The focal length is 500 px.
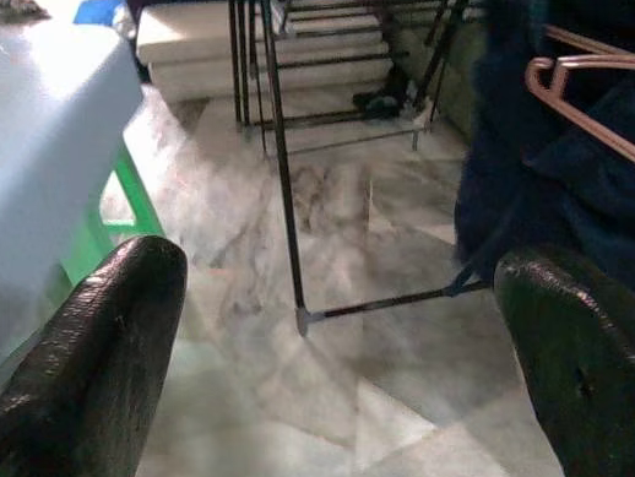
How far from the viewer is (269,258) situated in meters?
1.180

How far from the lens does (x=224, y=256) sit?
3.874 feet

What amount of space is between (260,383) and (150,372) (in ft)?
2.917

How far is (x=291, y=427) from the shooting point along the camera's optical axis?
2.859 ft

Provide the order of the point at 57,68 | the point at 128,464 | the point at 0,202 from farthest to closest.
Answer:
the point at 57,68, the point at 0,202, the point at 128,464

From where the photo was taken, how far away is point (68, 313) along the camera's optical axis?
0.068 metres

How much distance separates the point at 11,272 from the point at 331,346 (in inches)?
33.80

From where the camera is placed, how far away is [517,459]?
839 millimetres

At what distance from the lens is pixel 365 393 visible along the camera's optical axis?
0.921 meters

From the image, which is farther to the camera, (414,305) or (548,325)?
(414,305)

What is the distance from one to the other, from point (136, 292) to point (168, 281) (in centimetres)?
1.3

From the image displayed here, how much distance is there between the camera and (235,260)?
1171 mm

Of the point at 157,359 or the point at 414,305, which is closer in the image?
the point at 157,359

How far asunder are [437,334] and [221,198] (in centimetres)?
67.2

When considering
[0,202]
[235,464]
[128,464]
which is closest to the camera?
[128,464]

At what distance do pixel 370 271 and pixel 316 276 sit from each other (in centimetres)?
12.6

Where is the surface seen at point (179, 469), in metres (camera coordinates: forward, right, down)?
(0.817, -0.229, 0.383)

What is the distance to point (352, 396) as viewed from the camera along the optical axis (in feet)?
3.007

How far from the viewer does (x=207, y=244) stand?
3.964 feet

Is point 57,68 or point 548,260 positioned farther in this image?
point 57,68

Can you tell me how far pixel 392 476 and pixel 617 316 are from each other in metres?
0.839

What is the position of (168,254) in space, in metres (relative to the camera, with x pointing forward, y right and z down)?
(0.091, -0.028, 0.003)

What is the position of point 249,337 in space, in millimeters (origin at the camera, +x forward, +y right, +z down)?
(1009, -138, 202)
